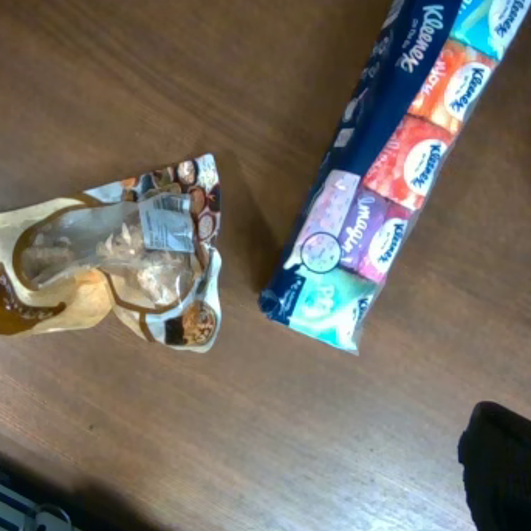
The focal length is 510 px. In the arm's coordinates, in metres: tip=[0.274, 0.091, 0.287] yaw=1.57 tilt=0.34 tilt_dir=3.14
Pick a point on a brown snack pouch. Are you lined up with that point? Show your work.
Brown snack pouch: pixel (104, 250)
Where the gripper would land: (210, 263)
Error right in the image ~ -0.075 m
Error up in the image ~ 0.008 m
Image right, in the arm's axes = (cos(yaw), sin(yaw)) = (cos(1.57), sin(1.57)) = (0.001, 1.000)
Image up, in the arm's axes = (-sin(yaw), cos(yaw)) = (-1.000, 0.001)
Move = error right * image right + error up * image up = -0.075 * (0.001, 1.000) + 0.008 * (-1.000, 0.001) = (-0.008, -0.075) m
Goal = tip + move = (0.274, 0.091) + (-0.008, -0.075) = (0.266, 0.016) m
Distance to move = sqrt((-0.008)**2 + (-0.075)**2) = 0.075 m
Lined up (within 0.02 m)? 0.075 >= 0.02, so no
